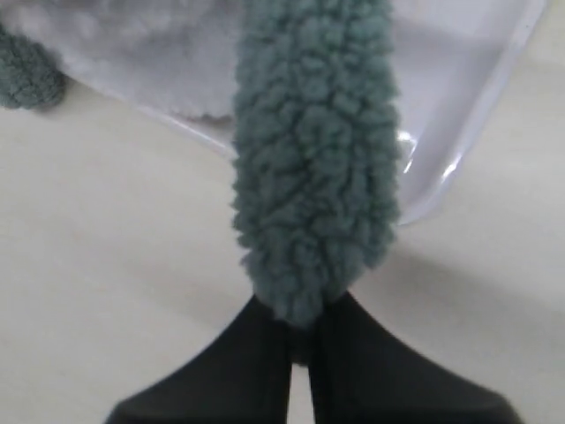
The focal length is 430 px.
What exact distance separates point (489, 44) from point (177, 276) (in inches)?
7.53

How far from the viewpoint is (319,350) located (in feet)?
0.289

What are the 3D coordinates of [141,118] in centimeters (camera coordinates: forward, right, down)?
(24.1, -7.7, -4.2)

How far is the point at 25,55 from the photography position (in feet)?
0.705

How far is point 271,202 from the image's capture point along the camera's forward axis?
93 mm

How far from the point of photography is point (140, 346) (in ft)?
0.796

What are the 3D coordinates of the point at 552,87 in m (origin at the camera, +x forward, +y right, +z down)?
(0.193, 0.119, -0.047)

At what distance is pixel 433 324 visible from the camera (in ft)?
0.672

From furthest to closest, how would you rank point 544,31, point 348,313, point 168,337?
point 168,337 > point 544,31 > point 348,313

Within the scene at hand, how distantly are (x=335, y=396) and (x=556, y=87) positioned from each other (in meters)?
0.187

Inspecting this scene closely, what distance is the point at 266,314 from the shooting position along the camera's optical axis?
0.088 m

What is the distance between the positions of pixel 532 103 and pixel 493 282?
0.267 ft

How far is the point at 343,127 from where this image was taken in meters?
0.091

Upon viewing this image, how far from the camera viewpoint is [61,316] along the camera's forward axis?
0.255 meters

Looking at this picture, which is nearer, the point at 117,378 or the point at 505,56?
the point at 505,56

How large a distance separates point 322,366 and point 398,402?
0.101ft

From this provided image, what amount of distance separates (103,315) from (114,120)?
11.0 centimetres

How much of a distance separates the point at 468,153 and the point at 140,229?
173mm

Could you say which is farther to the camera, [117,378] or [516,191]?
[117,378]

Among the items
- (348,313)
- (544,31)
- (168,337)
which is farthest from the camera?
(168,337)

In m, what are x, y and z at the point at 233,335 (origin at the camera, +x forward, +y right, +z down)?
(0.080, -0.009, 0.026)

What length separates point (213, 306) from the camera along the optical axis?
0.232m

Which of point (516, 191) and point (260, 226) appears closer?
point (260, 226)
